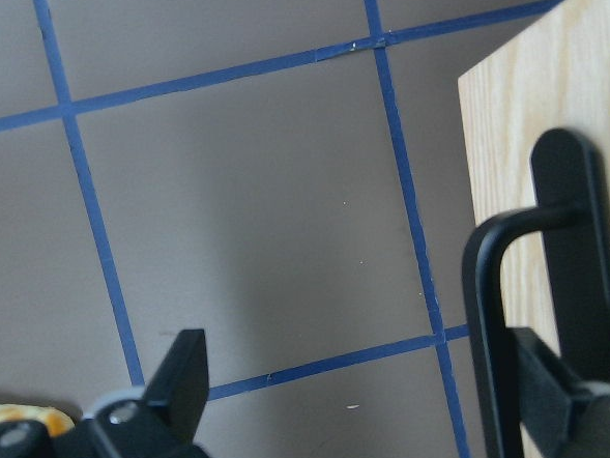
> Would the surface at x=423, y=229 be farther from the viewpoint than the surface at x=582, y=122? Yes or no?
Yes.
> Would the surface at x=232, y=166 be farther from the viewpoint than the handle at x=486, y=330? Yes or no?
Yes.
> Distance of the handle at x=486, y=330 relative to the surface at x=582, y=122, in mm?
78 mm.
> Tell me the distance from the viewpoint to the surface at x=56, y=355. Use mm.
381 mm.
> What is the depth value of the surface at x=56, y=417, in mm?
369 mm.
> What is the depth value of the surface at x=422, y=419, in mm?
391 mm.
